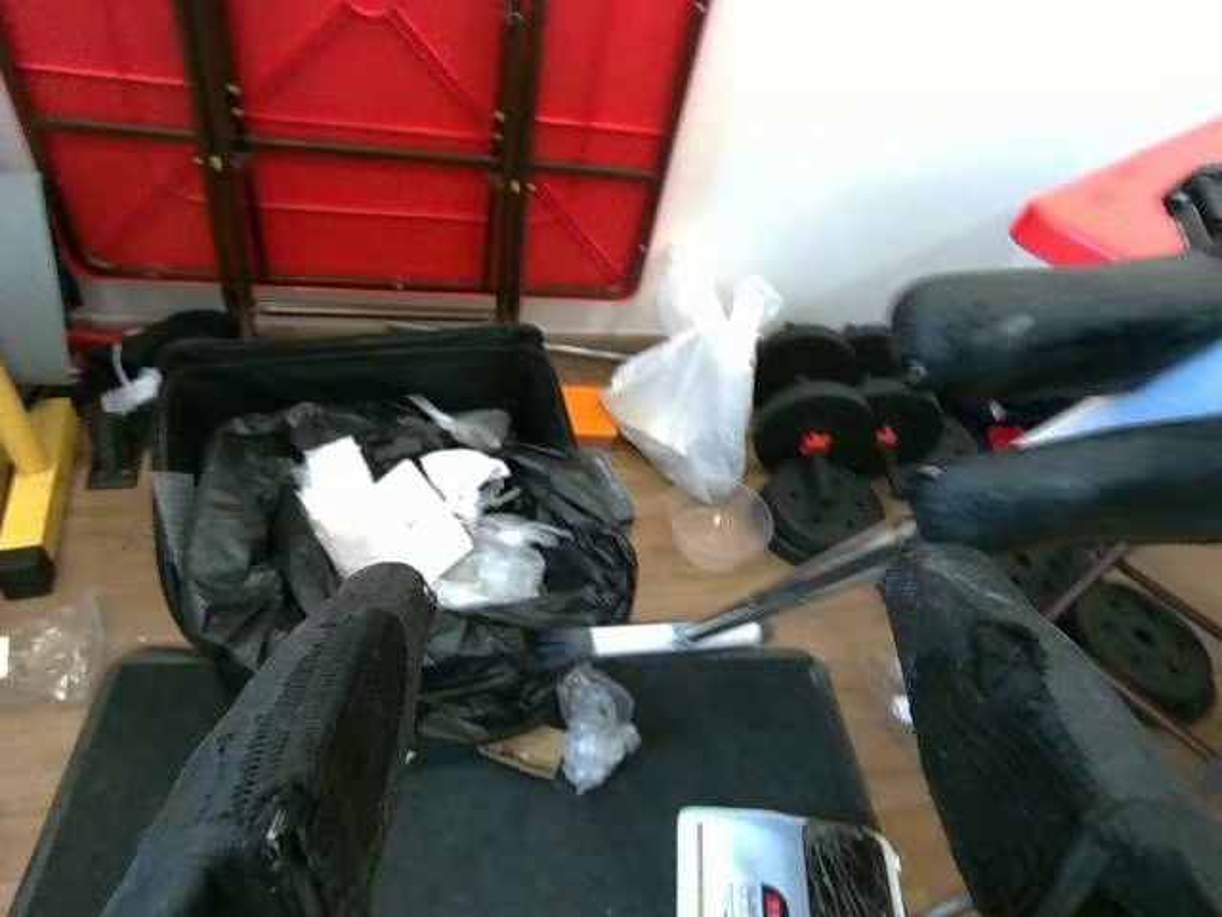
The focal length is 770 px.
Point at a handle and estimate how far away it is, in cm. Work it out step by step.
Pixel: (1142, 486)
Edge pixels: (1064, 442), (1068, 541)
Apparent size = √((1068 - 1064)² + (541 - 442)²) = 99 px
Real size ≈ 1.5 cm
Depth = focal length × real size / apparent size = 770 × 1.5 / 99 = 11.7 cm
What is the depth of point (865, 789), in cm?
89.6
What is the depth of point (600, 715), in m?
0.862
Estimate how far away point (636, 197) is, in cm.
109.5
